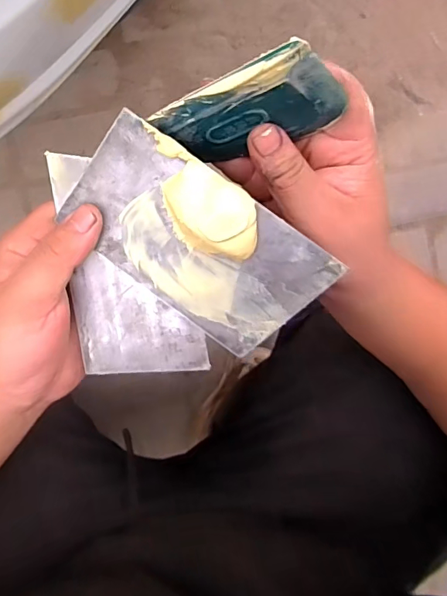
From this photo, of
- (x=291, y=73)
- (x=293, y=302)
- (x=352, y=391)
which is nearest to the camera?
(x=291, y=73)

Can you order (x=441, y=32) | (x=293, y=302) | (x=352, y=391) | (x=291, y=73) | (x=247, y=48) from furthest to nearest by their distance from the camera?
(x=441, y=32)
(x=247, y=48)
(x=352, y=391)
(x=293, y=302)
(x=291, y=73)

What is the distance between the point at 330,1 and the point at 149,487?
0.808 meters

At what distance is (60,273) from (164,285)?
5.8cm

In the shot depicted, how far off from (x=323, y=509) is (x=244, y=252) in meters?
0.316

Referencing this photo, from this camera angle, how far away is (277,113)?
224 millimetres

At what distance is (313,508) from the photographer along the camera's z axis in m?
0.467

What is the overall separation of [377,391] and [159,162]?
0.312 meters

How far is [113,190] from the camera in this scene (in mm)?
234

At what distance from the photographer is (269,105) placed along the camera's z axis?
21.6 cm

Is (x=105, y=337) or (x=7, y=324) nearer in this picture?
(x=7, y=324)

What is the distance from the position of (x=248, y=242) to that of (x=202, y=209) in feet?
0.093

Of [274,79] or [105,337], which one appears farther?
[105,337]

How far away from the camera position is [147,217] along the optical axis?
9.42 inches

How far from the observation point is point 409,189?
2.906ft

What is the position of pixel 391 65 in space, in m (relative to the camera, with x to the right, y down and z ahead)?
(0.307, -0.432, 0.835)

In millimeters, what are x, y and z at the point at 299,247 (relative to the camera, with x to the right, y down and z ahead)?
(37, -27, 242)

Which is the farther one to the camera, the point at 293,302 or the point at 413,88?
the point at 413,88

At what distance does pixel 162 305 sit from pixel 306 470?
286 millimetres

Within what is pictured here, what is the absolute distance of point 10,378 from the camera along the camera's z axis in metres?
0.239

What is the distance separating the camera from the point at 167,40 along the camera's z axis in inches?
28.21

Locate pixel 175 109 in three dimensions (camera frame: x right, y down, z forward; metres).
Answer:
(-0.024, -0.095, 0.217)

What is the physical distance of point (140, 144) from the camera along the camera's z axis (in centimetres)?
22.6
